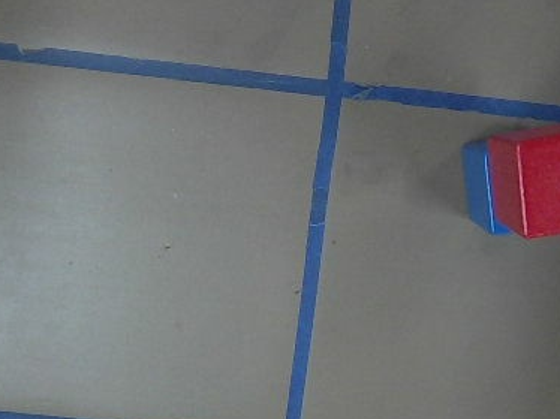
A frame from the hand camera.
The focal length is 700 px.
Is the gap between the camera and point column 509, row 277 smaller than 280 millimeters? Reply YES or NO. NO
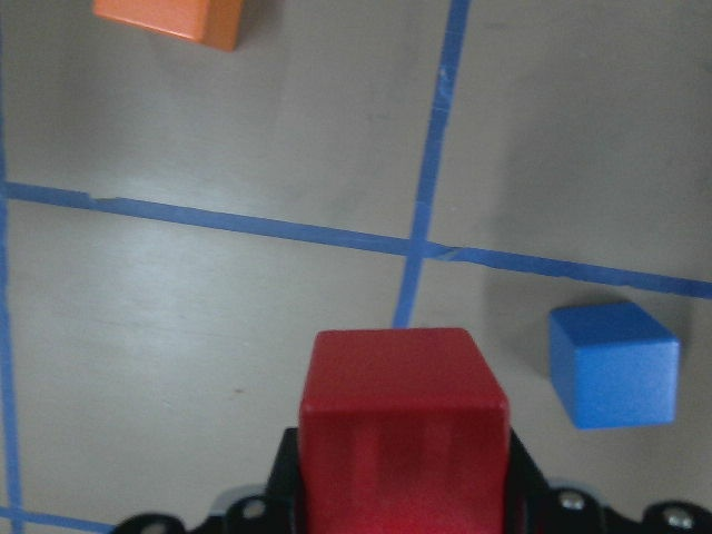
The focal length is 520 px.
Is the gap between the camera and point column 511, row 86 smaller than 200 millimeters? Reply YES or NO. NO
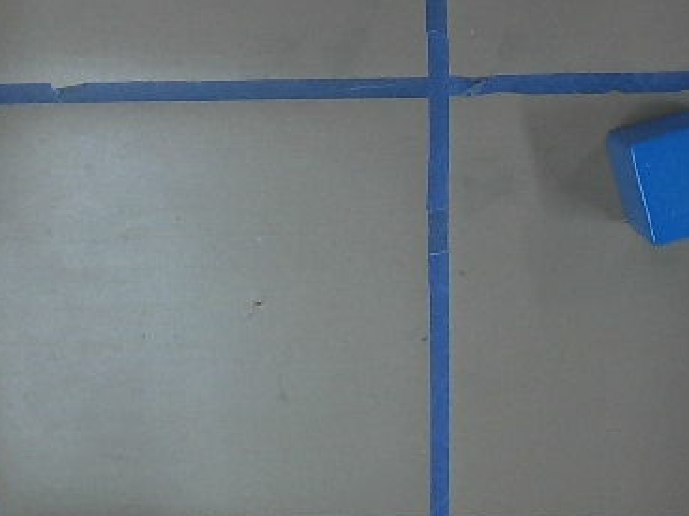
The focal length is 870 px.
Is the gap between the camera and point column 216, row 229 smaller than 200 millimeters? Reply YES or NO. NO
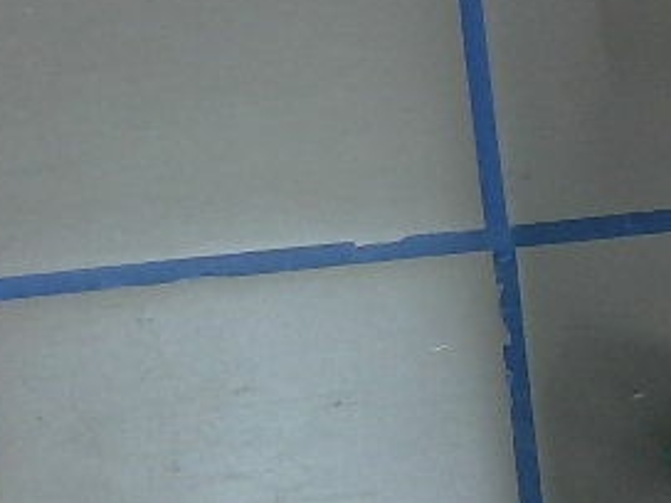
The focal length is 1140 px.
Is the gap between the camera and point column 299, row 267 smaller than 1100 millimeters? Reply YES or NO. YES
